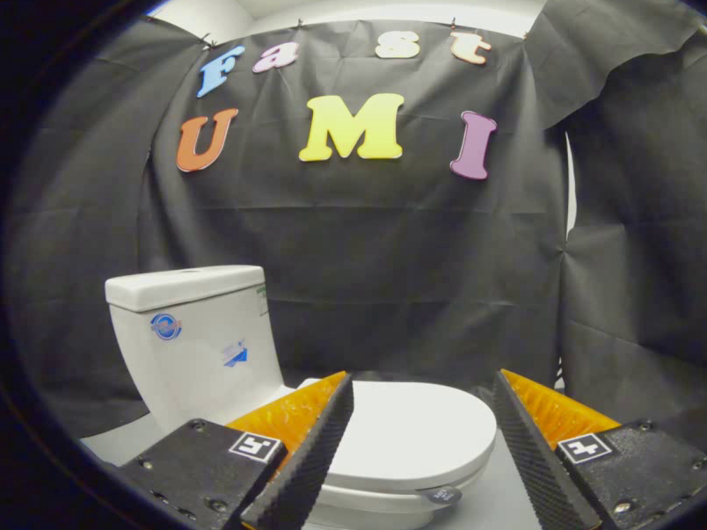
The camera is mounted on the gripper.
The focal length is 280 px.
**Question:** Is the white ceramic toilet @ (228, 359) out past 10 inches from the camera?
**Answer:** Yes.

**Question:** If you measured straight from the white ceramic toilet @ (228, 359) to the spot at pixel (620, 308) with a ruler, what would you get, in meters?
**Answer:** 1.02 meters.

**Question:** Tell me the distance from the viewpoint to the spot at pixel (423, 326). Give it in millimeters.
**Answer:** 1121 millimeters.

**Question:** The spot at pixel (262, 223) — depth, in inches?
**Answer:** 44 inches.

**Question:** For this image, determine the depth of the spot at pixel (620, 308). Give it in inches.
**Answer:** 21 inches.

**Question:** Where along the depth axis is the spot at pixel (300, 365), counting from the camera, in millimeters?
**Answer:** 1235 millimeters.

